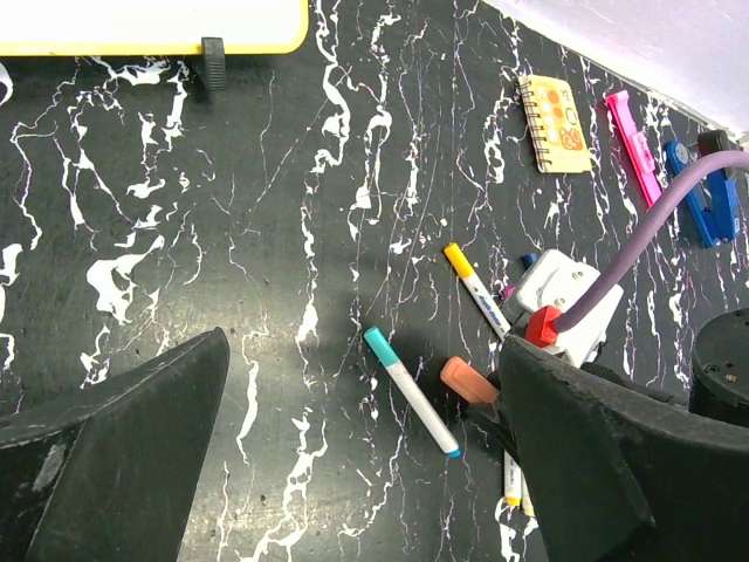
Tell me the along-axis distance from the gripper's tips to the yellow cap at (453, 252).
Looking down the gripper's axis, the fingertips are behind the yellow cap at (453, 252) by 0.190 m.

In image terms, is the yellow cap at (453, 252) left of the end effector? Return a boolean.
False

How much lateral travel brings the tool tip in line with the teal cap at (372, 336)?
To line the gripper up with the teal cap at (372, 336), it needs to move 0.006 m right.

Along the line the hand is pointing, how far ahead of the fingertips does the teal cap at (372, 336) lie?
Counting only the direction the gripper points, the teal cap at (372, 336) is ahead of the jaw tips by 0.107 m.

